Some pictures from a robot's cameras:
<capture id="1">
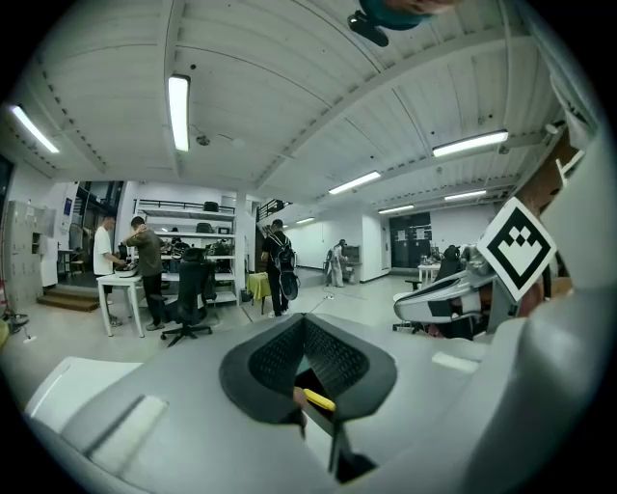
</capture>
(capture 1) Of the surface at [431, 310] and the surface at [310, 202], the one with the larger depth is the surface at [310, 202].
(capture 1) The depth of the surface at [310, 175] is 3.2 meters.
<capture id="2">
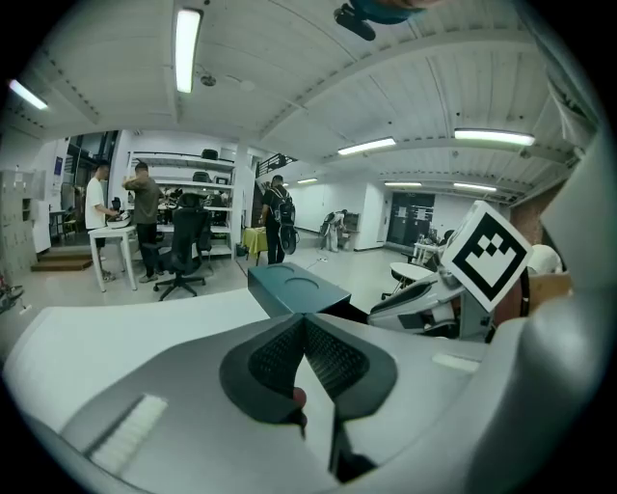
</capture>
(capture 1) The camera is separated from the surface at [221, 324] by 1.8 meters.
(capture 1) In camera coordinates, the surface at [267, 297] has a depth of 3.1 meters.
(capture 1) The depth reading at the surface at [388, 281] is 4.4 meters.
